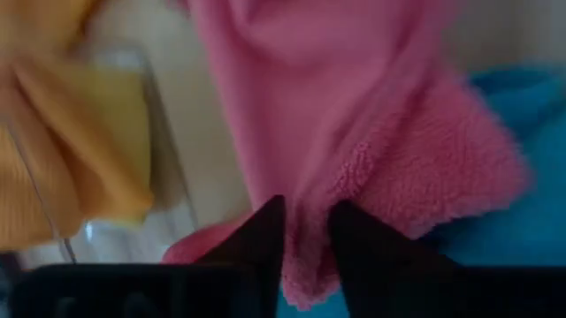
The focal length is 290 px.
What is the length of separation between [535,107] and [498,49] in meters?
0.03

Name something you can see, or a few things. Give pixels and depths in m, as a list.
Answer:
- pink towel (355, 132): 0.108 m

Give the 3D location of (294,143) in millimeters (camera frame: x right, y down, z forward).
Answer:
(5, -9, 139)

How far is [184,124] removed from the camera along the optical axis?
7.23 inches

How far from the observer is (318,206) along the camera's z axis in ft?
0.34

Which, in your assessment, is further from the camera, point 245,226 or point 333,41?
point 333,41

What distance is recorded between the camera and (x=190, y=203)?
0.20 m

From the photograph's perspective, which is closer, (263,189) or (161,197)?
(263,189)

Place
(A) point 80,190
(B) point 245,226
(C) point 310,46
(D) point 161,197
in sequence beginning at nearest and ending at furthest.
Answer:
1. (B) point 245,226
2. (C) point 310,46
3. (A) point 80,190
4. (D) point 161,197

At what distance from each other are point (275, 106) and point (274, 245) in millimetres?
87

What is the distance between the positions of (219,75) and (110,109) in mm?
71

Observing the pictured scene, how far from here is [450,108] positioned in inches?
4.02

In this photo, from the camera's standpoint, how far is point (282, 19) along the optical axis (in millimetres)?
131

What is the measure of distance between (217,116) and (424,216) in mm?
122

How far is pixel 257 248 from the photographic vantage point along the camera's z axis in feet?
0.21

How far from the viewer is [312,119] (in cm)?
13.3

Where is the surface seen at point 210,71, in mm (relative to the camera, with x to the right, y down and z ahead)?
(-43, -52, 164)

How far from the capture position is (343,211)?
0.296 ft
